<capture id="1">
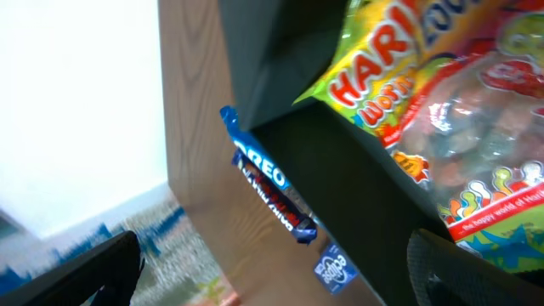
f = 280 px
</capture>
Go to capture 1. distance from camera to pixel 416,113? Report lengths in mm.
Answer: 152 mm
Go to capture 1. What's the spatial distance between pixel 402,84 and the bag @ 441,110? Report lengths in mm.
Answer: 25 mm
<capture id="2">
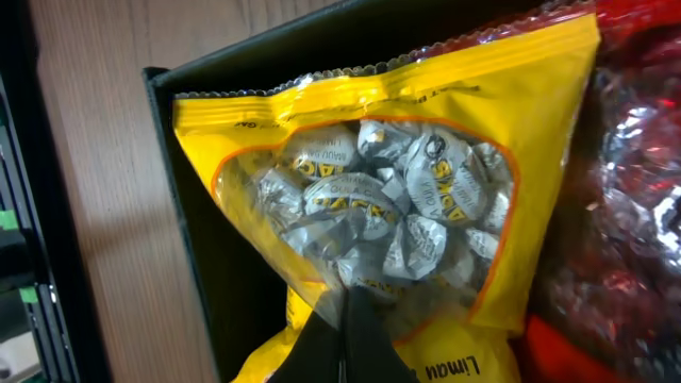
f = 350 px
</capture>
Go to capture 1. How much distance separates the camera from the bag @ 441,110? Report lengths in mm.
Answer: 141 mm
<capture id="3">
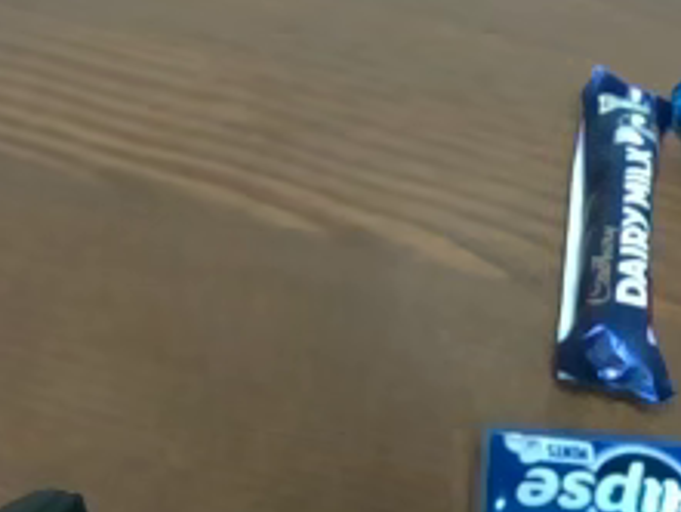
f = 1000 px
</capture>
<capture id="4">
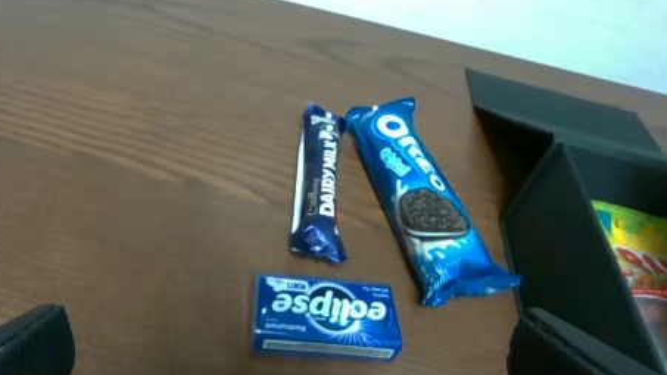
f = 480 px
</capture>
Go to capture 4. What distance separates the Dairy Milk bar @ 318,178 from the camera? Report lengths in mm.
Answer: 318 mm
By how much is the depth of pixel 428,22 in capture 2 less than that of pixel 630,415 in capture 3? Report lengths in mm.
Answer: 200 mm
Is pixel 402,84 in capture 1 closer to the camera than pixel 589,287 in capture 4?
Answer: Yes
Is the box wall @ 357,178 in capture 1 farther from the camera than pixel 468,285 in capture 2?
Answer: Yes
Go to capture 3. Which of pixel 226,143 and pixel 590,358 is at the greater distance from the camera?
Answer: Pixel 226,143
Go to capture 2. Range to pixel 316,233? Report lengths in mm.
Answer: 91 mm
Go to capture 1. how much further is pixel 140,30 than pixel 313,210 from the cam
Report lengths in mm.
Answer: 262 mm
